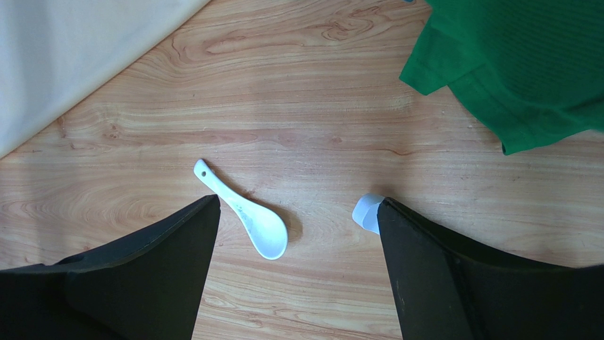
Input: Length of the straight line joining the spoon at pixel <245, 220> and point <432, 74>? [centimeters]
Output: 22.1 cm
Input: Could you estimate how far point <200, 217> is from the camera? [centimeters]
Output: 12.5 cm
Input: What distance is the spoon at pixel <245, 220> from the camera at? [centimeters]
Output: 31.9 cm
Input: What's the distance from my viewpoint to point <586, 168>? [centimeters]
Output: 23.0 cm
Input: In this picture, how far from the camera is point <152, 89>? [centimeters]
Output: 34.5 cm
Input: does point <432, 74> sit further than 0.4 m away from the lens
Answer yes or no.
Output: no
